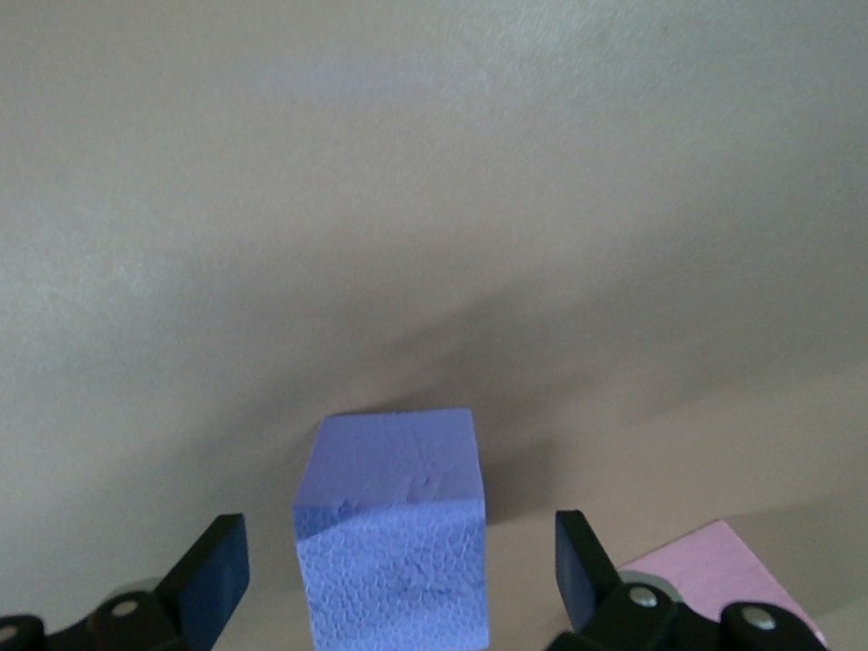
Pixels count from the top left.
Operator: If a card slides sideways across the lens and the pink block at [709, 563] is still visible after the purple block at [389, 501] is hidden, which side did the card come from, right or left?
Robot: left
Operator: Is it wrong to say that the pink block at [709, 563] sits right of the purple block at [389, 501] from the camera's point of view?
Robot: no
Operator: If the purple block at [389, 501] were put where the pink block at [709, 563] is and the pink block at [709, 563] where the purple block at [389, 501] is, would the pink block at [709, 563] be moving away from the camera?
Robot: no
